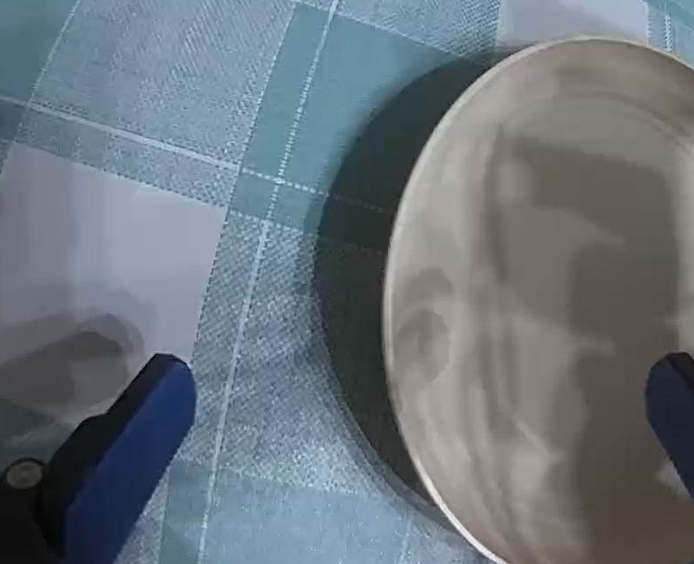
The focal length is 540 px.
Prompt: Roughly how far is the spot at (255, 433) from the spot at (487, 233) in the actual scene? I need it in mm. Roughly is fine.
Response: 97 mm

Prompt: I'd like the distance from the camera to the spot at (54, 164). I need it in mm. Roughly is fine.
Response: 147 mm

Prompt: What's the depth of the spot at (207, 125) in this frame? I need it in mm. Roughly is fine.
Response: 158 mm

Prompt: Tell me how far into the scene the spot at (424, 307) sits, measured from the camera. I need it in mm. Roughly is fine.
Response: 165 mm

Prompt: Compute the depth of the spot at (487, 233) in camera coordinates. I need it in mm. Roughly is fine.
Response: 172 mm

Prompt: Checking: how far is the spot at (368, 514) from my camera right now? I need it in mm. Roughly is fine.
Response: 157 mm

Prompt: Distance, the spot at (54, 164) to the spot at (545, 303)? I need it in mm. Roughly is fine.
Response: 166 mm

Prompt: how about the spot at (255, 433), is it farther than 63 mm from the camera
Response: Yes

